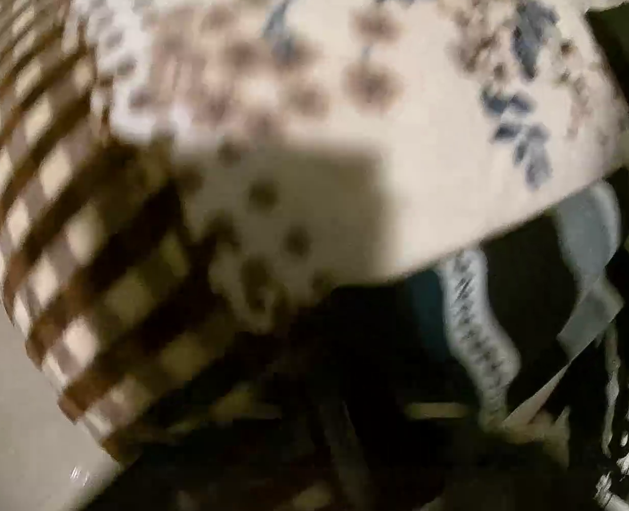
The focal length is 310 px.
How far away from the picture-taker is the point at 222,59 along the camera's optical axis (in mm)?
86

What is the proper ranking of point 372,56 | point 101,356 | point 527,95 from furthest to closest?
1. point 527,95
2. point 372,56
3. point 101,356

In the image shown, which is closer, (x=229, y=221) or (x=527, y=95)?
(x=229, y=221)

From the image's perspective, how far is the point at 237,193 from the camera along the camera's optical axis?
90 millimetres

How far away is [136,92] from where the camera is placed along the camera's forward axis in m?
0.08

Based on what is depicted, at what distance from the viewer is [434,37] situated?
0.11 m

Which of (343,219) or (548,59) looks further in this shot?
(548,59)

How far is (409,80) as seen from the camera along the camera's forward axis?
0.10 metres

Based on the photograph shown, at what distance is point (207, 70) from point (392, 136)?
6.7 centimetres

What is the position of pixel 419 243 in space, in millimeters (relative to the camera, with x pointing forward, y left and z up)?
(108, -38, 5)

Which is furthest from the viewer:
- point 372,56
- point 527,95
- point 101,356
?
point 527,95

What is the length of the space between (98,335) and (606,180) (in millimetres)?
319

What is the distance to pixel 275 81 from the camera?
9.1cm

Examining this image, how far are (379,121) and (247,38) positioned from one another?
0.183 ft

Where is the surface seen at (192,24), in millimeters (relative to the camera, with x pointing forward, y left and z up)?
(82, 45, 81)

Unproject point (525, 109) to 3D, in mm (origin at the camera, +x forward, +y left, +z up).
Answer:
(125, -109, 79)

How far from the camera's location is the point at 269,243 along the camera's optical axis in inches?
3.68

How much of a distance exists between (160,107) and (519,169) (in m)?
0.15

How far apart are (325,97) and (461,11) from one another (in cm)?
10.4

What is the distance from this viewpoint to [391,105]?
0.10m

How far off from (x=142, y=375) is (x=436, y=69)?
15.7 cm

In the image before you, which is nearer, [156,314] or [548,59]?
[156,314]

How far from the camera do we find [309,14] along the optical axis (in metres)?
0.09
